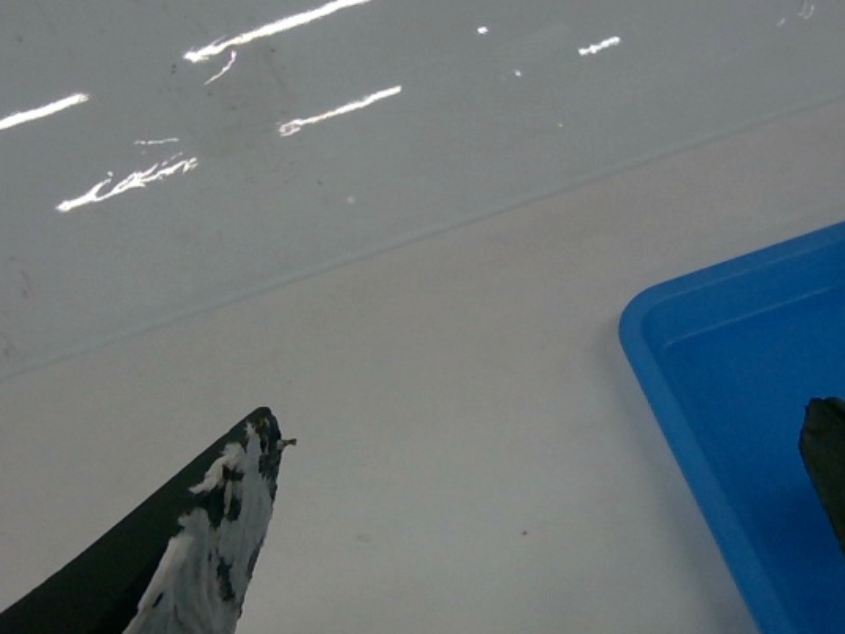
Prompt: Is the shallow blue tray at column 733, row 343 closer to the image's right edge than to its left edge?
Response: yes

Prompt: Compared with the spot now at the image centre, does the shallow blue tray at column 733, row 343 slip out of the picture earlier or later when the camera turns right?
Response: later

